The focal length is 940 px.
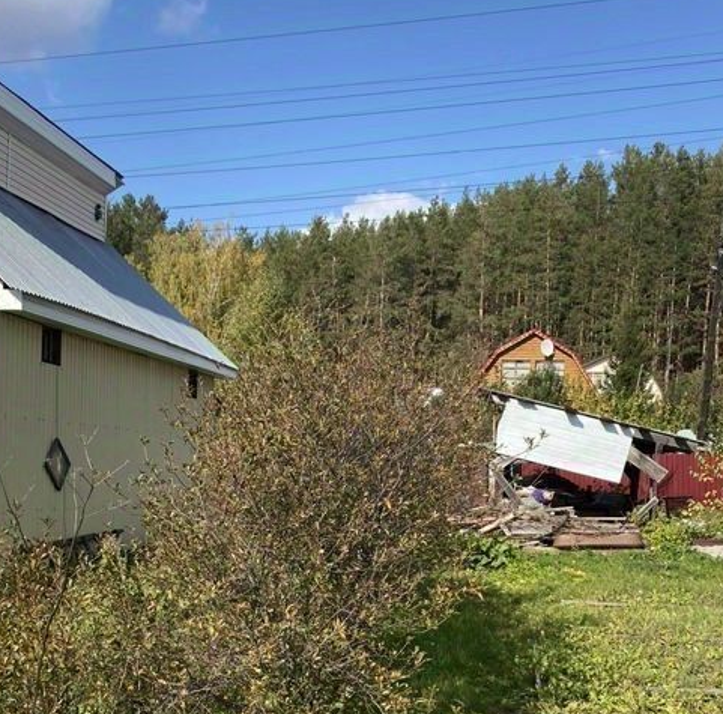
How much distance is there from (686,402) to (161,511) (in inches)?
1541

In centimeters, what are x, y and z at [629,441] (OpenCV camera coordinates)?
(533, 167, 1927)

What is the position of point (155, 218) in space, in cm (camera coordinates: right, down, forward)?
(-1246, -837, 5620)

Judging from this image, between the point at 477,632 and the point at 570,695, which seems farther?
the point at 477,632

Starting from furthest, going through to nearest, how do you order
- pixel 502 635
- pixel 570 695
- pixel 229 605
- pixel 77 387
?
pixel 77 387 → pixel 502 635 → pixel 570 695 → pixel 229 605

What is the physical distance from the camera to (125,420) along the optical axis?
41.6ft

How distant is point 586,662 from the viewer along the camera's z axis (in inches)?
304

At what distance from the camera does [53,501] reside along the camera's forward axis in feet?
33.8

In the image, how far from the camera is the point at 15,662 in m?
3.87

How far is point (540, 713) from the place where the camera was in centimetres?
639

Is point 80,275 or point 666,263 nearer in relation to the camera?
point 80,275

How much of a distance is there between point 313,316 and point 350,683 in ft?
8.88

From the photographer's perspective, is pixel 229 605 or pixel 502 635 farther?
pixel 502 635

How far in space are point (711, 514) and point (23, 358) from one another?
47.2 feet

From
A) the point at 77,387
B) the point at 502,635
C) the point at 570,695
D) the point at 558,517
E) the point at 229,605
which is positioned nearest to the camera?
the point at 229,605

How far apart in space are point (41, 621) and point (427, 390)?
2.65 metres

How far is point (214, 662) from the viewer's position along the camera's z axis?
4463 millimetres

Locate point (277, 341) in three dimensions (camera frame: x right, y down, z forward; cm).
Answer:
(-54, -10, 596)

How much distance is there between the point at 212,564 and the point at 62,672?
39.6 inches

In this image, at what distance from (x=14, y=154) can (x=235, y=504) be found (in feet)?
34.3

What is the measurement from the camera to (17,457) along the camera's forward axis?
9.36 metres

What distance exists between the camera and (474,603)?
10178mm

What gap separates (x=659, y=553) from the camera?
1594 cm
